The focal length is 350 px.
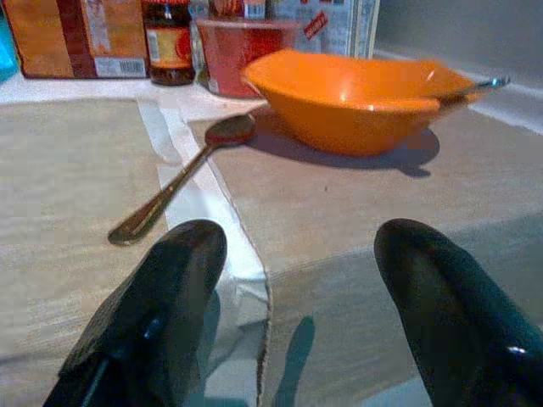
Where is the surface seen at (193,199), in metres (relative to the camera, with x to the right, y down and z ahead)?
(-0.051, -0.003, 0.214)

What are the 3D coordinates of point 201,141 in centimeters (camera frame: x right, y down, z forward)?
(-6.4, -5.6, 30.0)

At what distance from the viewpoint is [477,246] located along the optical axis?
216 mm

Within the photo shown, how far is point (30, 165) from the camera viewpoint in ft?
0.793

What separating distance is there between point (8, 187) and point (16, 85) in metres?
0.325

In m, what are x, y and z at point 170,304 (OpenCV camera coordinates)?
(-0.020, 0.019, 0.064)

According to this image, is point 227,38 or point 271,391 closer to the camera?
point 271,391

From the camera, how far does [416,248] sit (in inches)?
3.29

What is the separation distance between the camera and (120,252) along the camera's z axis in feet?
0.554

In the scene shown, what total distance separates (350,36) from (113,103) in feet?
1.074

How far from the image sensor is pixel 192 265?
7.6 centimetres

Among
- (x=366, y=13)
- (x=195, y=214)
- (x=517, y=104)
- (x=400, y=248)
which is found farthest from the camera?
(x=366, y=13)

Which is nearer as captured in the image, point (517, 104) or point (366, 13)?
point (517, 104)

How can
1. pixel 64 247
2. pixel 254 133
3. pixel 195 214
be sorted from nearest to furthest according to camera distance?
pixel 64 247 < pixel 195 214 < pixel 254 133

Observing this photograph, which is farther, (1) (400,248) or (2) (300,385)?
(2) (300,385)

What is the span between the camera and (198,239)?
8.8 centimetres

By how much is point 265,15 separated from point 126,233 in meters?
0.377

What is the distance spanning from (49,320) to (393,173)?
8.97 inches

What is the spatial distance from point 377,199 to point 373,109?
57 mm

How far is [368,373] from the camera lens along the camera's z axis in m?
0.282

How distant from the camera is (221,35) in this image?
15.44 inches

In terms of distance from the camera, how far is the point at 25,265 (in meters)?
0.157

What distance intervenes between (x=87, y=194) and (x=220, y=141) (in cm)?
11.6
